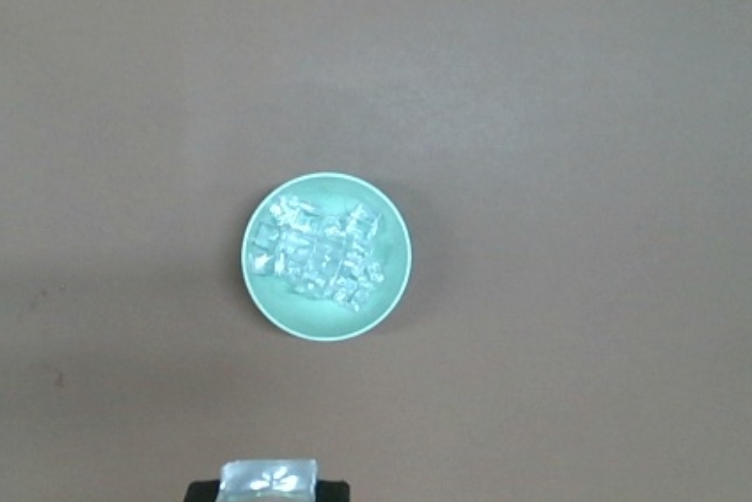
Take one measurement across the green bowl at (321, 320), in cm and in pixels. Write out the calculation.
True size ~ 13.8 cm
Edges: (326, 172), (326, 339)
Size in the image = 339 - 172 = 167 px
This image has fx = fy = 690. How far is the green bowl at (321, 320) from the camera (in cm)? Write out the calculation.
Distance from the camera = focal length * true size / size in the image = 690 * 13.8 / 167 = 57.0 cm
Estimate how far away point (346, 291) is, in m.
0.581
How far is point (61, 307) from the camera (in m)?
0.602
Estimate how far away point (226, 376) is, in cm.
61.3
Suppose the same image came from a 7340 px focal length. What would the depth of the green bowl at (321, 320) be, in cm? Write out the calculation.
Distance from the camera = focal length * true size / size in the image = 7340 * 13.8 / 167 = 606.5 cm
